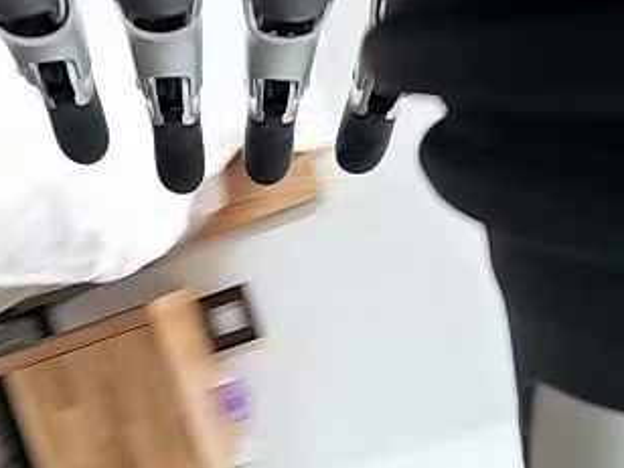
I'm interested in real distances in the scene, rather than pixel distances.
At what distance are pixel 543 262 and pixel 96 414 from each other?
1.223m

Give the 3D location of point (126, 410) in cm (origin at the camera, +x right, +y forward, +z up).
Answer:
(-35.9, 116.7, -34.0)

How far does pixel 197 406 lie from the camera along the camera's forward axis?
1.229 meters

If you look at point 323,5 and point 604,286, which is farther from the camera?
point 323,5

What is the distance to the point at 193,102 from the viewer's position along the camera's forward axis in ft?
0.578

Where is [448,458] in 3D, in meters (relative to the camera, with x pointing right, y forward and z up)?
(0.301, 1.373, -0.498)

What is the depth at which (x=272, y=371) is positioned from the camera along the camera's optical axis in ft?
5.005

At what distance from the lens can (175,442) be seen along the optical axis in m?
1.168

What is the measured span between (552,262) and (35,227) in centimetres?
35.1

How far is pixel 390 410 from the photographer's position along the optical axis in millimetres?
1525

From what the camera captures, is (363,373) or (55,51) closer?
(55,51)

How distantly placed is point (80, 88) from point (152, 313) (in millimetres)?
1065

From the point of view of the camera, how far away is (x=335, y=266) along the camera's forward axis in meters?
1.527

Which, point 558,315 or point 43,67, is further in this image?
point 43,67

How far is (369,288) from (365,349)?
0.488 ft

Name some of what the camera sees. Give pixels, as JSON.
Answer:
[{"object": "wooden nightstand", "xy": [120, 416]}]

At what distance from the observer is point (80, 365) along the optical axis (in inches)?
45.89

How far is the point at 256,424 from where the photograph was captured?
60.03 inches
